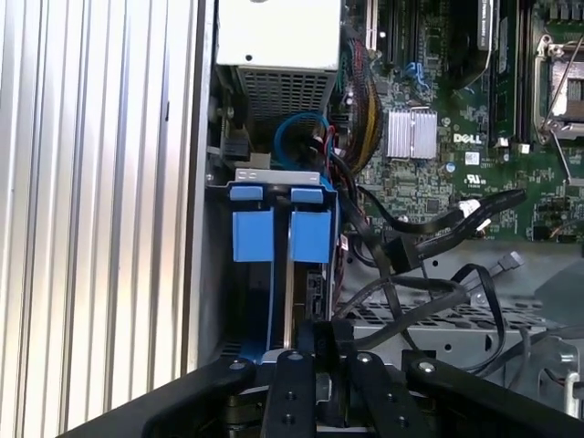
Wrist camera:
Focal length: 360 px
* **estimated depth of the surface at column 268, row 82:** 20 centimeters
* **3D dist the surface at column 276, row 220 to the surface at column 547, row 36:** 32 centimeters
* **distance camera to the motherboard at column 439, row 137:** 33 centimeters
